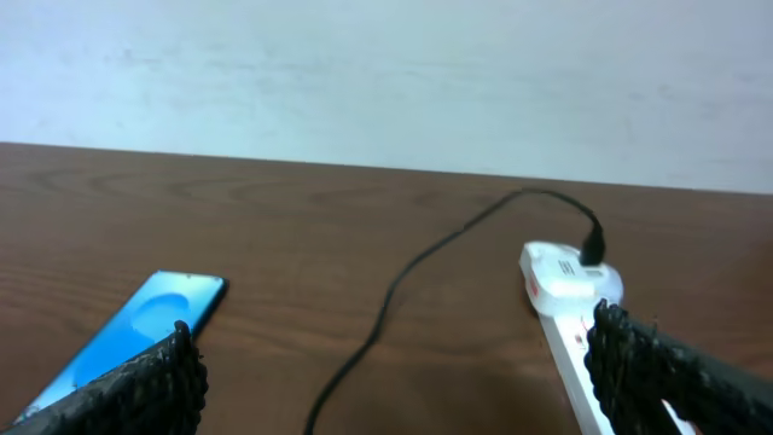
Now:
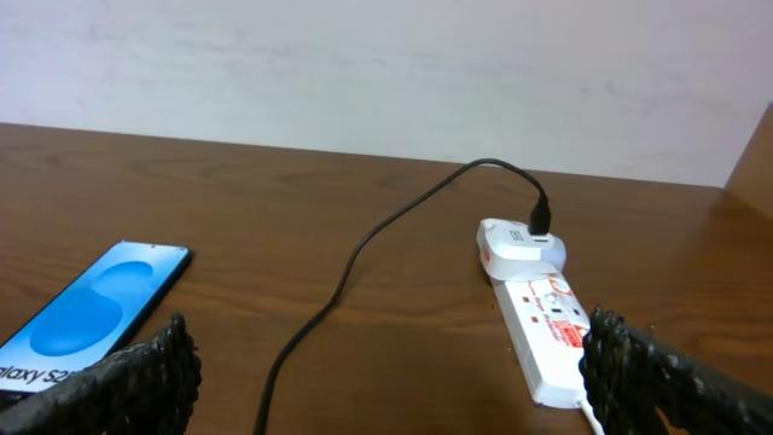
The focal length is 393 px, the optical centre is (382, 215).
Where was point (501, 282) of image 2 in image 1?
[550, 317]
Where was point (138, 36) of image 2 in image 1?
[172, 59]
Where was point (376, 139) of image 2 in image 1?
[410, 153]
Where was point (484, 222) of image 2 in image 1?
[530, 249]
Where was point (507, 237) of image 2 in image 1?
[556, 270]
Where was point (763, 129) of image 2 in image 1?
out of view
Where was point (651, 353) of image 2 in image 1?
on the gripper
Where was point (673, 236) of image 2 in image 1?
[742, 257]
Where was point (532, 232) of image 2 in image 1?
[583, 263]
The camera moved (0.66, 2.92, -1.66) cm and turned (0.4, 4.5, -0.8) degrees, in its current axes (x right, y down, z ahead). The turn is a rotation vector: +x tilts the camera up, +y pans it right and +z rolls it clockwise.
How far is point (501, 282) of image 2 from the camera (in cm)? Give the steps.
Same point in image 1: (550, 317)
Lens distortion: small
With the camera's turn undone = (550, 317) rotated by (-0.4, -4.5, 0.8) degrees = (513, 319)
Disparity in y = 319 - 282 = 37 px
Pixels from centre = 319 - 215 = 104 px
Depth = (focal length * move down - pixels from centre * move ahead) / disparity = (393 * 2.92 - 104 * (-1.66)) / 37 = (1147.56 - (-172.64)) / 37 = 1320.2 / 37 = 35.7 cm
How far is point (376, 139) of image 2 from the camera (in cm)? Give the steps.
Same point in image 1: (410, 153)
Lens distortion: small
With the camera's turn undone = (410, 153) rotated by (-0.4, -4.5, 0.8) degrees = (380, 156)
Disparity in y = 156 - 139 = 17 px
Pixels from centre = 156 - 215 = -59 px
Depth = (focal length * move down - pixels from centre * move ahead) / disparity = (393 * 2.92 - (-59) * (-1.66)) / 17 = (1147.56 - 97.94) / 17 = 1049.62 / 17 = 61.7 cm
